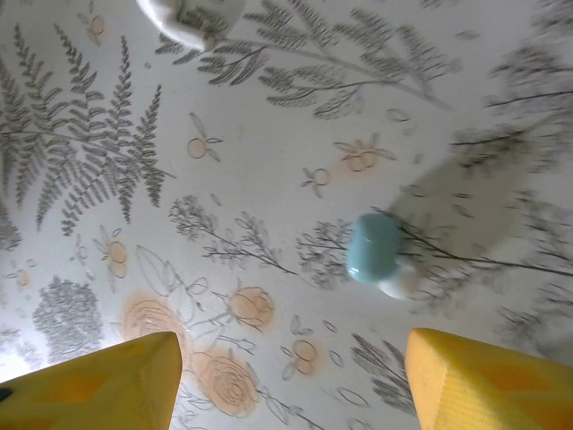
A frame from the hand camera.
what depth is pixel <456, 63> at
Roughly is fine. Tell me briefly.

Pixel <456, 63> is at a depth of 10cm.

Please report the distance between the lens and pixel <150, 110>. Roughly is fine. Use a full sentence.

Relative to the camera, pixel <150, 110> sits at a depth of 14cm.

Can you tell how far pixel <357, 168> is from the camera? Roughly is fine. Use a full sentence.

From the look of it, pixel <357, 168> is 11cm from the camera.

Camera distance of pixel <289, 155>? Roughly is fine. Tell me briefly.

Pixel <289, 155> sits 12cm from the camera.

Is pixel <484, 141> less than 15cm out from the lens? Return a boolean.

true

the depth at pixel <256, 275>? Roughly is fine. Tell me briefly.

Looking through the camera, pixel <256, 275> is about 13cm away.

